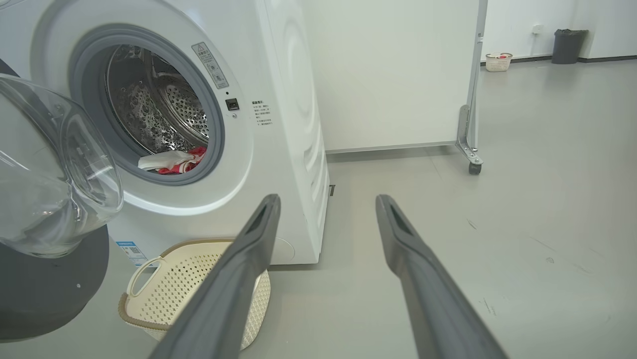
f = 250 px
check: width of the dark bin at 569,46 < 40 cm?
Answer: yes
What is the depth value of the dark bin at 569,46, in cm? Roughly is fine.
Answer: 206 cm
